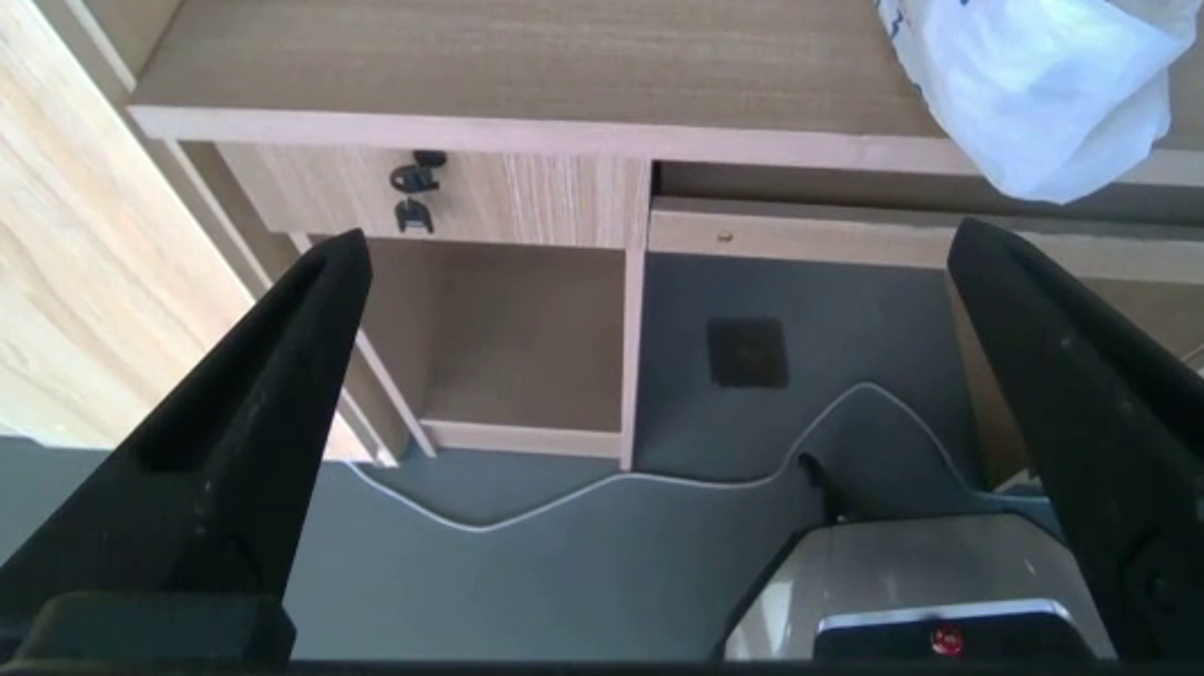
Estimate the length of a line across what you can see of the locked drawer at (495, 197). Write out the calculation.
Physical size ≈ 27.6 cm
Opposite edges: (245, 188), (647, 204)
Size in the image = √((647 − 245)² + (204 − 188)²) = 402 px
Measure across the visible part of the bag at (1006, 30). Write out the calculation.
Physical size ≈ 15.7 cm
Opposite edges: (888, 30), (1196, 30)
Size in the image = 1196 − 888 = 308 px
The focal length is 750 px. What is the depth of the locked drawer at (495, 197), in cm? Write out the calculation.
Depth = focal length × physical size ÷ size in the image = 750 × 27.6 ÷ 402 = 51.5 cm
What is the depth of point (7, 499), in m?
1.021
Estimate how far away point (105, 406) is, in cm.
85.8
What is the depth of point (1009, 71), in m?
0.340
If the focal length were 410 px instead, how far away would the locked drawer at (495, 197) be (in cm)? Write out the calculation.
Depth = focal length × physical size ÷ size in the image = 410 × 27.6 ÷ 402 = 28.1 cm
